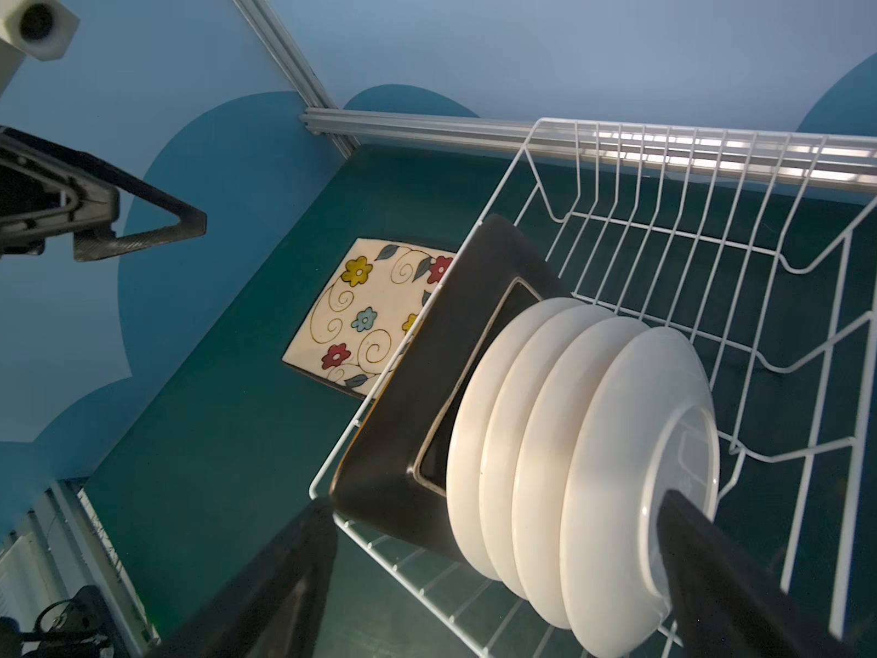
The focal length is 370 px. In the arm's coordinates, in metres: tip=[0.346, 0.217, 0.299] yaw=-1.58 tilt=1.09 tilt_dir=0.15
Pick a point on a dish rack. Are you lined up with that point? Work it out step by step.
Dish rack: at (669, 231)
Spot straight below the gripper: (557, 550)
Gap right in the picture ≈ 0.144 m
Gap up in the picture ≈ 0.305 m
Picture right, in the arm's axes = (cos(yaw), sin(yaw)) = (cos(-1.58), sin(-1.58)) = (-0.009, -1.000)
Picture up, in the arm's axes = (-sin(yaw), cos(yaw)) = (1.000, -0.009)
Move = gap right · picture right + gap up · picture up = 0.144 · (-0.009, -1.000) + 0.305 · (1.000, -0.009) = (0.304, -0.147) m
Target = tip + move = (0.346, 0.217) + (0.304, -0.147) = (0.650, 0.070) m
Length of the move = √(0.304² + (-0.147)²) = 0.338 m
Lined up (within 0.02 m)? 0.338 ≥ 0.02, so no
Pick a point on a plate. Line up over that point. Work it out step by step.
Plate: at (556, 419)
Spot straight below the gripper: (557, 550)
Gap right in the picture ≈ 0.008 m
Gap up in the picture ≈ 0.057 m
Picture right, in the arm's axes = (cos(yaw), sin(yaw)) = (cos(-1.58), sin(-1.58)) = (-0.009, -1.000)
Picture up, in the arm's axes = (-sin(yaw), cos(yaw)) = (1.000, -0.009)
Move = gap right · picture right + gap up · picture up = 0.008 · (-0.009, -1.000) + 0.057 · (1.000, -0.009) = (0.057, -0.009) m
Target = tip + move = (0.346, 0.217) + (0.057, -0.009) = (0.403, 0.208) m
Length of the move = √(0.057² + (-0.009)²) = 0.058 m
Lined up to begin with (within 0.02 m)? 0.058 ≥ 0.02, so no
